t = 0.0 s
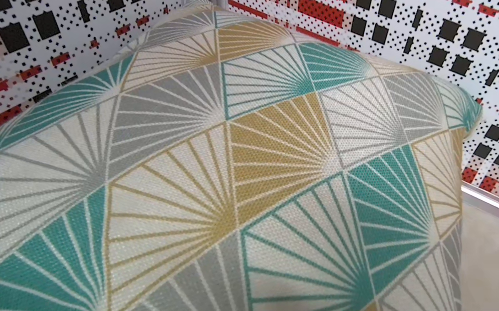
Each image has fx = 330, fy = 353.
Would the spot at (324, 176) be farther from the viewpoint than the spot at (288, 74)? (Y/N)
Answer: N
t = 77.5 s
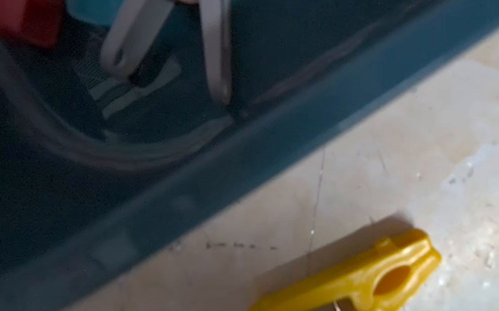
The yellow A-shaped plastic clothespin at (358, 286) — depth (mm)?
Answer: 87mm
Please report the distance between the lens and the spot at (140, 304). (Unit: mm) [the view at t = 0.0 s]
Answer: 182mm
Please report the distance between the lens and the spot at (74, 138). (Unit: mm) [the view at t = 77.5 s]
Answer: 106mm
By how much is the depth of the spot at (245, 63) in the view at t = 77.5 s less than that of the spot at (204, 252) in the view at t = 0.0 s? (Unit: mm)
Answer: 85mm
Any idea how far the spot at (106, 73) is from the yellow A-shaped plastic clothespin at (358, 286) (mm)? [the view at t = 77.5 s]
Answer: 88mm
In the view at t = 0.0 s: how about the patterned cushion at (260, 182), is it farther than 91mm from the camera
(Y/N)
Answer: Y
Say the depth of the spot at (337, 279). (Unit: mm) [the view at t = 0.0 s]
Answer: 172mm
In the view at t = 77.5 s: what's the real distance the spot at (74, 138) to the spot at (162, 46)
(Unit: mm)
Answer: 34mm
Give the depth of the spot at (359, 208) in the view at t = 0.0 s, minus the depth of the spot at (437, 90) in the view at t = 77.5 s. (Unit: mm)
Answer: 102mm
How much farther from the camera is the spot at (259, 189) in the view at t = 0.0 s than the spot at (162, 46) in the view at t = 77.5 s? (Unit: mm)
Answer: 97mm
